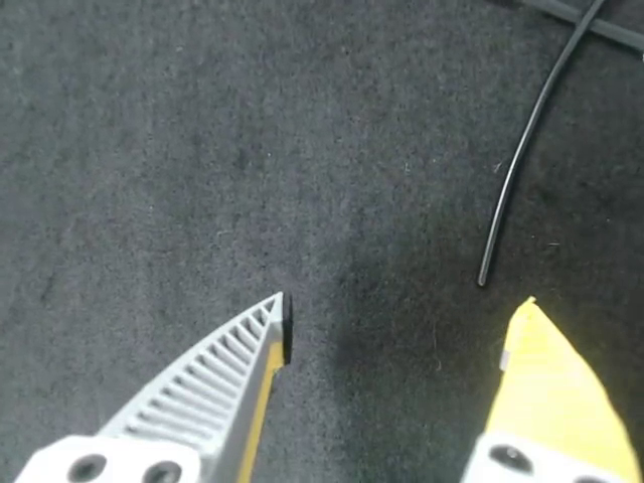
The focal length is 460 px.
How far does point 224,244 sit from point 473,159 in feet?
0.284

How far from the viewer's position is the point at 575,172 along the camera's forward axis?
14.4cm

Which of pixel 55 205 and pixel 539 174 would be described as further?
pixel 55 205

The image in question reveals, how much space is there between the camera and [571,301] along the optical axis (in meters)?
0.142

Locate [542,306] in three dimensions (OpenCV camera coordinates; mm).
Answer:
(72, 21, 143)

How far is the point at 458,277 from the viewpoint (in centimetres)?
14.6

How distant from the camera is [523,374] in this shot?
99mm

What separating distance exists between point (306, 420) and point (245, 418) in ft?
0.220

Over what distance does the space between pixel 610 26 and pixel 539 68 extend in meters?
0.026

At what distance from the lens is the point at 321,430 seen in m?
0.149

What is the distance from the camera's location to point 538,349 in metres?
0.106

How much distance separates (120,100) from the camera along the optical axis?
164 mm

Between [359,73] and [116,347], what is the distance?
0.126 metres

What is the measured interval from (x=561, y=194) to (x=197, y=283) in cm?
12.2

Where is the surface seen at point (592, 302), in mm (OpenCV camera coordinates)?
(86, 20, 141)

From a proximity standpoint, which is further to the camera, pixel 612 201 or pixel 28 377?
pixel 28 377

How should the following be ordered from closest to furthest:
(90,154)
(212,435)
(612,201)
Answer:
(212,435) → (612,201) → (90,154)

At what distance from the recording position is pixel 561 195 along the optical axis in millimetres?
144

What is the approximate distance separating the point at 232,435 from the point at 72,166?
12.5 cm

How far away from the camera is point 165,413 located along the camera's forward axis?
85 millimetres

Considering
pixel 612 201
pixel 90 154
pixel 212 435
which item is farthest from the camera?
pixel 90 154

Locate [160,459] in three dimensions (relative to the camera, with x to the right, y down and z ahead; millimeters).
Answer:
(-23, 34, 70)

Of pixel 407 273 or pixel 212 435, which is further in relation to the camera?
pixel 407 273
